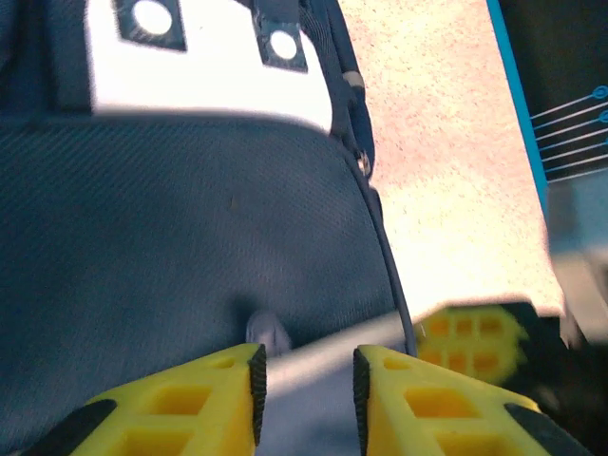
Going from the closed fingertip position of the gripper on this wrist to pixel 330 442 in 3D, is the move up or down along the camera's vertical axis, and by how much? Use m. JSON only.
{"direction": "down", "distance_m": 0.047}

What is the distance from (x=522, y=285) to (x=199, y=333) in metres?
0.499

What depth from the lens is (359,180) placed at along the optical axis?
171 millimetres

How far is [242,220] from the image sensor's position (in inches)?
5.65

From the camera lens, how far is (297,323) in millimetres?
145

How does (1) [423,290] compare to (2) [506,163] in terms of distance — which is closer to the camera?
(1) [423,290]

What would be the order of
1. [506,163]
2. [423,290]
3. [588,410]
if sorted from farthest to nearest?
[506,163] → [423,290] → [588,410]

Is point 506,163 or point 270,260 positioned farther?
point 506,163

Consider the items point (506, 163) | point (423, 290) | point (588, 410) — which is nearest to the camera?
point (588, 410)

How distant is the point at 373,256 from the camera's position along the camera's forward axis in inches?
6.56

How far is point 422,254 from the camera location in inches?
15.36

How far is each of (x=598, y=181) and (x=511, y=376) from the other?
0.078m

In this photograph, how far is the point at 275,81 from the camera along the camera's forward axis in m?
0.170

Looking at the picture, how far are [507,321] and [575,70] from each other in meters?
0.580

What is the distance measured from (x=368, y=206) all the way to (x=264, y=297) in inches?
2.53

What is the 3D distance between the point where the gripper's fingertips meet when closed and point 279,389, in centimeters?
4.5

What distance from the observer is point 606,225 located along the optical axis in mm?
102

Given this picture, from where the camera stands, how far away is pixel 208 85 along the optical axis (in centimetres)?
15.1

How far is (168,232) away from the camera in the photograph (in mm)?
129

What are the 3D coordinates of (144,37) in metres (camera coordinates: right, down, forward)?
(-0.061, -0.073, 0.141)

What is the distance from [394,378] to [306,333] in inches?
3.05

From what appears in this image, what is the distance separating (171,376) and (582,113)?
2.271 feet

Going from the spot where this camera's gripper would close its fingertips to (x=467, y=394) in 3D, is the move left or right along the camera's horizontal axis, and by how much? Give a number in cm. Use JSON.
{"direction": "right", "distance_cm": 2.8}

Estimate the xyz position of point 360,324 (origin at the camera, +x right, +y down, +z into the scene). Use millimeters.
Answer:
(24, 41, 155)

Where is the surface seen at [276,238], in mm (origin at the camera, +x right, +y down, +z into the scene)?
(-11, 5, 148)

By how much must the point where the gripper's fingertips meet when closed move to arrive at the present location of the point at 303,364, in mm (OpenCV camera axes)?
(-1, 17, 44)

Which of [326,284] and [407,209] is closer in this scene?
[326,284]
